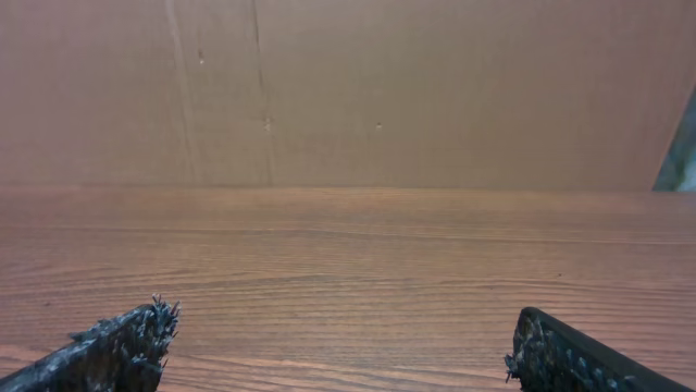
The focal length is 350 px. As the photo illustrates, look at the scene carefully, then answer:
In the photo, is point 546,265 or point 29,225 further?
point 29,225

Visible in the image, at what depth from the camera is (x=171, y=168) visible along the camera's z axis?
2.155 feet

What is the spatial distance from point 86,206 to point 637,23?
0.904 metres

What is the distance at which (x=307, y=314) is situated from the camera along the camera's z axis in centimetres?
35.3

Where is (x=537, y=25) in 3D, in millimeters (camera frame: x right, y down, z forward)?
(281, -246, 511)

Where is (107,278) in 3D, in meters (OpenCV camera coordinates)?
(-0.281, 0.099, 0.414)

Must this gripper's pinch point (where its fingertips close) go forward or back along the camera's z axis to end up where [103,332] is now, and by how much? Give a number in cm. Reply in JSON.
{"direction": "back", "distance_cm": 2.2}

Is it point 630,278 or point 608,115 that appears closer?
point 630,278

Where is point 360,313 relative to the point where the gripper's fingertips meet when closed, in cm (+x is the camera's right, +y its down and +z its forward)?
(1.6, 8.4, 25.7)

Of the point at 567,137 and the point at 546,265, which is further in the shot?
the point at 567,137

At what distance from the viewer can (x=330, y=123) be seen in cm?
59.8

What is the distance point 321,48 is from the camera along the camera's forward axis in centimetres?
55.1

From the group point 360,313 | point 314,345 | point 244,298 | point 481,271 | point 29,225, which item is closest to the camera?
point 314,345

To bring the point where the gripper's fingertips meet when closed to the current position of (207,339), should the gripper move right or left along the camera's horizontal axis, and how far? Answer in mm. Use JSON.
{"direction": "left", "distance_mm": 128}

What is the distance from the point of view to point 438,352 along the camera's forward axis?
307mm

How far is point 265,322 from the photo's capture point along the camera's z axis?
344 mm

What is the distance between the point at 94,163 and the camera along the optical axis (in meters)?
0.666

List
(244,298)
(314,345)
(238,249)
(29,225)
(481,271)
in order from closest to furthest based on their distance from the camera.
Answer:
(314,345) < (244,298) < (481,271) < (238,249) < (29,225)

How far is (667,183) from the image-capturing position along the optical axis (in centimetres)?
59.0

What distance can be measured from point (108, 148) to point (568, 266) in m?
0.761

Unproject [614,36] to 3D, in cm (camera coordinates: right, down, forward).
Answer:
(39.2, -22.9, 50.8)

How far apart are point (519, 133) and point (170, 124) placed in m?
0.598

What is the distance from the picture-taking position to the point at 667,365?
0.288 m

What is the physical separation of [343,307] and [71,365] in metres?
0.315

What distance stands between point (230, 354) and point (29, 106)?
2.096 ft

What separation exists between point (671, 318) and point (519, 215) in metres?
0.218

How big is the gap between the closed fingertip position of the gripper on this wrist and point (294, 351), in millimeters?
246
